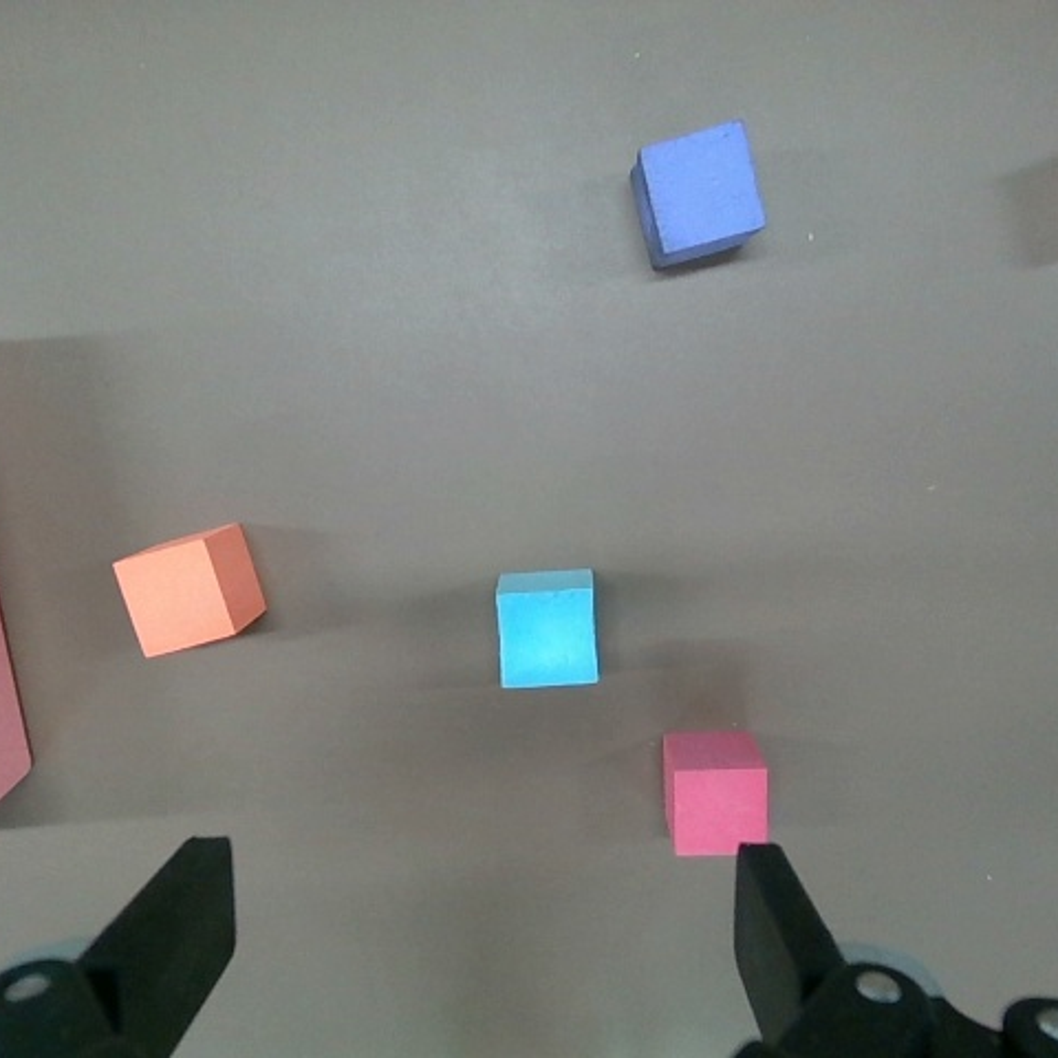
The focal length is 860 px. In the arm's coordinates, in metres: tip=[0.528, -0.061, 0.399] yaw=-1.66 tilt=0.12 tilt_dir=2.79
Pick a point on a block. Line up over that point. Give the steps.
Block: at (190, 589)
Going straight down, the gripper lands at: (546, 508)
Offset right in the picture ≈ -0.214 m
Offset up in the picture ≈ -0.036 m
Picture right, in the arm's axes = (cos(yaw), sin(yaw)) = (cos(-1.66), sin(-1.66)) = (-0.089, -0.996)
Picture up, in the arm's axes = (-sin(yaw), cos(yaw)) = (0.996, -0.089)
Move = offset right × picture right + offset up × picture up = -0.214 × (-0.089, -0.996) + (-0.036) × (0.996, -0.089) = (-0.017, 0.216) m
Target = tip + move = (0.528, -0.061) + (-0.017, 0.216) = (0.511, 0.155) m
Length of the move = √((-0.017)² + 0.216²) = 0.217 m
Already lined up (within 0.02 m)? 0.217 ≥ 0.02, so no
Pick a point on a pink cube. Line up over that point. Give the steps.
Pink cube: at (715, 770)
Going straight down, the gripper lands at: (546, 508)
Offset right in the picture ≈ 0.103 m
Offset up in the picture ≈ -0.153 m
Picture right, in the arm's axes = (cos(yaw), sin(yaw)) = (cos(-1.66), sin(-1.66)) = (-0.089, -0.996)
Picture up, in the arm's axes = (-sin(yaw), cos(yaw)) = (0.996, -0.089)
Move = offset right × picture right + offset up × picture up = 0.103 × (-0.089, -0.996) + (-0.153) × (0.996, -0.089) = (-0.162, -0.089) m
Target = tip + move = (0.528, -0.061) + (-0.162, -0.089) = (0.366, -0.150) m
Length of the move = √((-0.162)² + (-0.089)²) = 0.185 m
Already lined up (within 0.02 m)? 0.185 ≥ 0.02, so no
